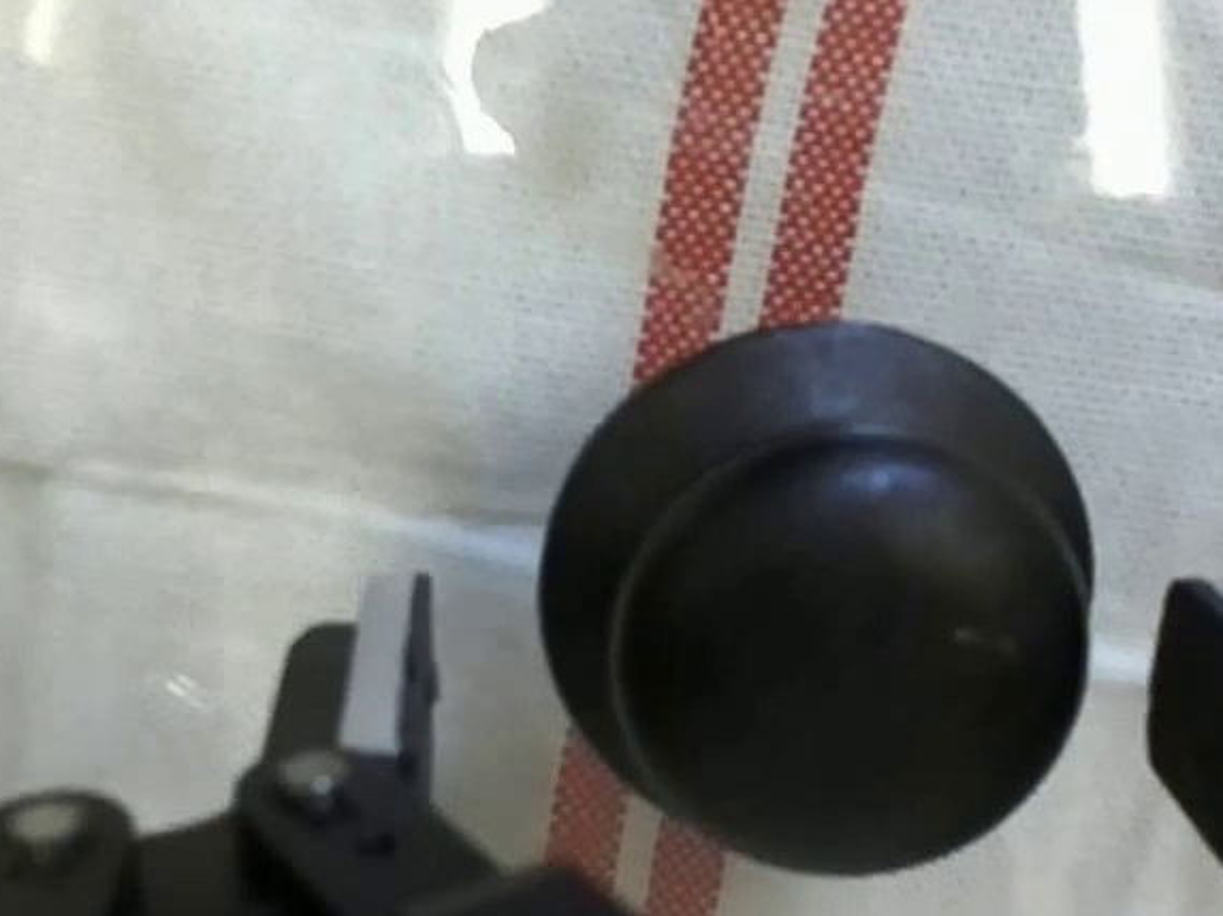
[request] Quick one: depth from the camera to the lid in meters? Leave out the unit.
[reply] 0.188
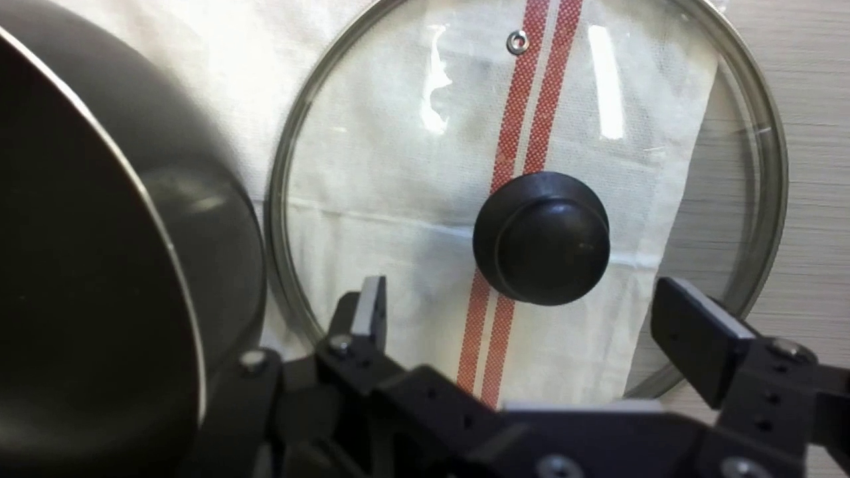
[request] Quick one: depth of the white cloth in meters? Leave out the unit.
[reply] 0.232
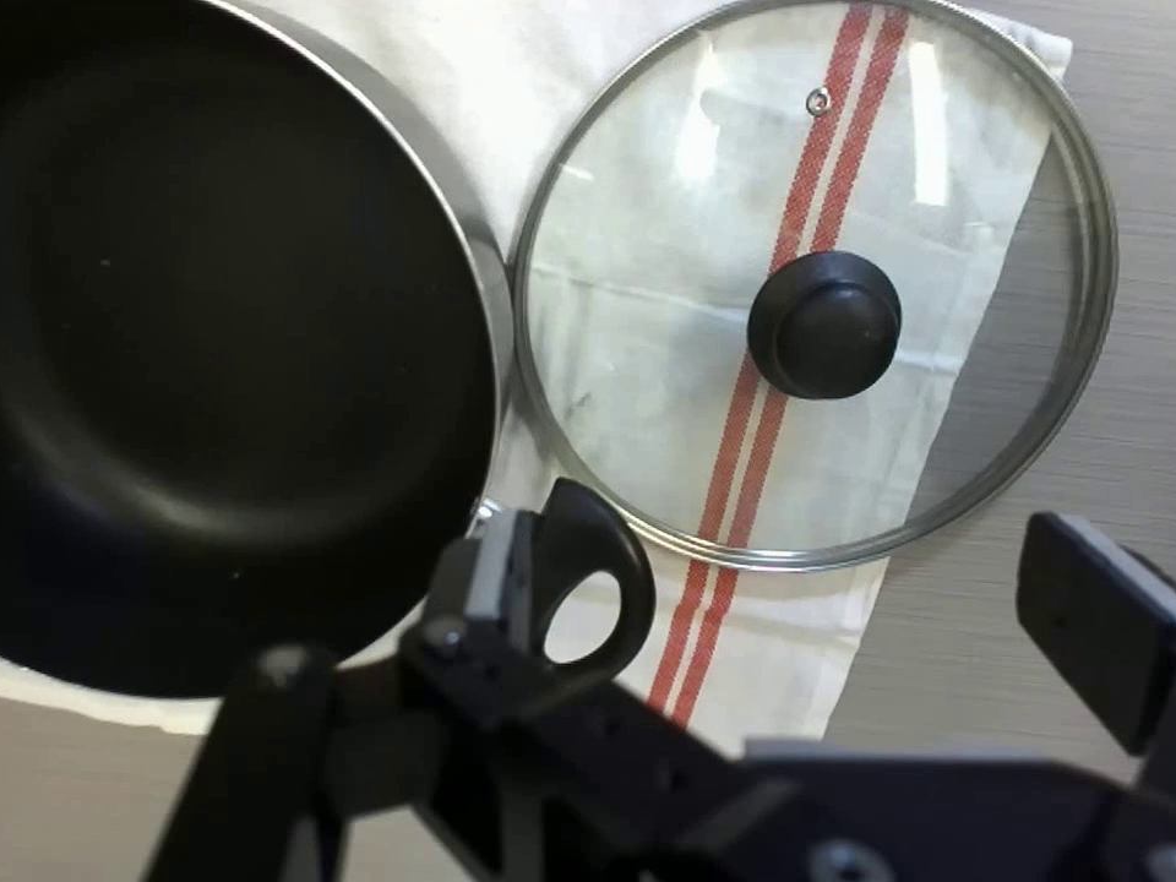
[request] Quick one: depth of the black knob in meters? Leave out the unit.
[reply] 0.327
